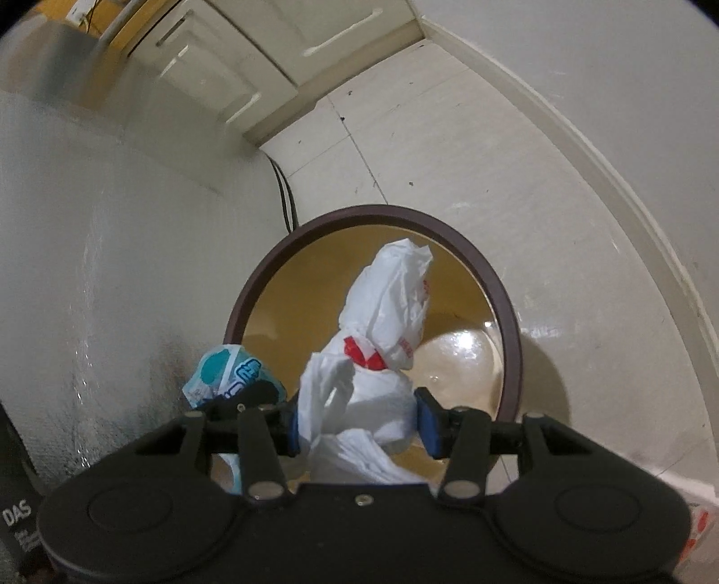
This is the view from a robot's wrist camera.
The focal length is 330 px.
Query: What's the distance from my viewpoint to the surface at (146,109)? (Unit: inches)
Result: 15.3 inches.
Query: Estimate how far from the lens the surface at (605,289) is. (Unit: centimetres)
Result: 38.3 centimetres.
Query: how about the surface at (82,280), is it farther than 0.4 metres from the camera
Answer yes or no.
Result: No.
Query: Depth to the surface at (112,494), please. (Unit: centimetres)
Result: 4.3 centimetres.
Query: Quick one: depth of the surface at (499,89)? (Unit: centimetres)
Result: 50.6 centimetres.
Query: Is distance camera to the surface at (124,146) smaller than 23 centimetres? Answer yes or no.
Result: No.
